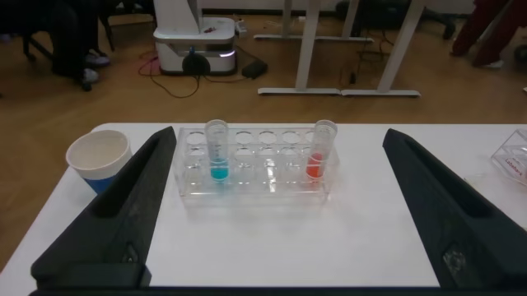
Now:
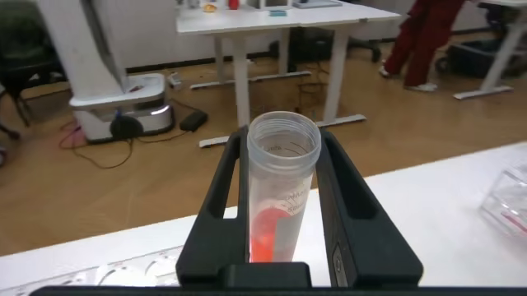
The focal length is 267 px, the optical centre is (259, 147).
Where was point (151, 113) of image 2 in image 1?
[219, 56]
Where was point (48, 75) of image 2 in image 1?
[132, 5]
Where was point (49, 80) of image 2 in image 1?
[132, 10]
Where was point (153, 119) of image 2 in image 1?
[220, 61]
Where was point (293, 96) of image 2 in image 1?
[352, 62]
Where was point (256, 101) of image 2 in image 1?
[314, 60]
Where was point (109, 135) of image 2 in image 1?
[181, 69]
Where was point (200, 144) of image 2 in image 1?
[258, 91]
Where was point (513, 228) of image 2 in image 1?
[510, 170]
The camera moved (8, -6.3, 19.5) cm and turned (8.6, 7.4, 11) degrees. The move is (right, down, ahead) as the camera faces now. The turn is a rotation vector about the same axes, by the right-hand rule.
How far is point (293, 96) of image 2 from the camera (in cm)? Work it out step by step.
Match in image 1: (352, 62)
Lens distortion: small
Corrected for the turn = (352, 62) rotated by (-8.6, -7.4, -11) degrees = (299, 94)
Parallax in x = 299 - 293 = 6 px, too small to triangulate
Estimated depth: about 227.9 cm
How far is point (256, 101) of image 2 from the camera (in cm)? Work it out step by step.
Match in image 1: (314, 60)
Lens distortion: small
Corrected for the turn = (314, 60) rotated by (-8.6, -7.4, -11) degrees = (265, 98)
Parallax in x = 265 - 256 = 9 px, too small to triangulate
Estimated depth: about 222.2 cm
